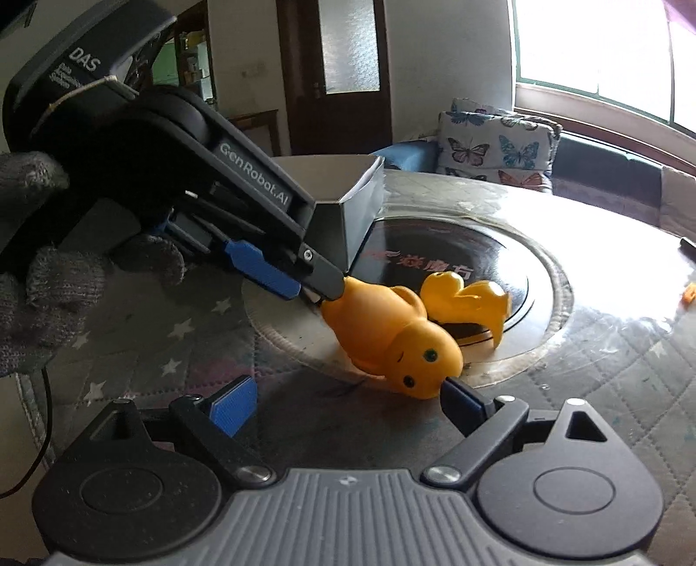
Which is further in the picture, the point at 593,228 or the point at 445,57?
the point at 445,57

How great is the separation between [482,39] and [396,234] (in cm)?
187.1

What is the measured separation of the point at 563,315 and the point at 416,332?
0.157m

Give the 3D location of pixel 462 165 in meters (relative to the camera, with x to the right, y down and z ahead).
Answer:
(0.568, -0.667, 1.430)

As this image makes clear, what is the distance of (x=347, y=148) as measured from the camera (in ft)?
7.489

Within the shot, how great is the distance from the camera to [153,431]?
7.7cm

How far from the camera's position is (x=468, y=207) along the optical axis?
0.429m

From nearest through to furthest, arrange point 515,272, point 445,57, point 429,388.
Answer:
point 429,388
point 515,272
point 445,57

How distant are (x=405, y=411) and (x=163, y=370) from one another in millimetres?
174

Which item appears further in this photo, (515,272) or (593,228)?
(593,228)

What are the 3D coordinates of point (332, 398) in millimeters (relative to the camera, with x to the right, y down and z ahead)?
(-9, 58, 187)

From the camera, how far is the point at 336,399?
0.187 metres

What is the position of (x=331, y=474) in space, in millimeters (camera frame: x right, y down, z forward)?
(-3, 34, 57)

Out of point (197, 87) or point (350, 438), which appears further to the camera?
point (197, 87)

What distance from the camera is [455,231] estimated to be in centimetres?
36.8

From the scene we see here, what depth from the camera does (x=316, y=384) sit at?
7.77 inches

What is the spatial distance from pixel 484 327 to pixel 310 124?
257.3 cm

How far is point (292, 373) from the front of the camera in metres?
0.205

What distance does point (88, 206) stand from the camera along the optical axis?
0.092m

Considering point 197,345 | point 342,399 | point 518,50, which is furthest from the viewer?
point 518,50

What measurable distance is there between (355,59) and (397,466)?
8.798 feet

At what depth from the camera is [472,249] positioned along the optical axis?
13.06 inches

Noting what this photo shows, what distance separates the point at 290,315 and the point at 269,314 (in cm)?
1.8
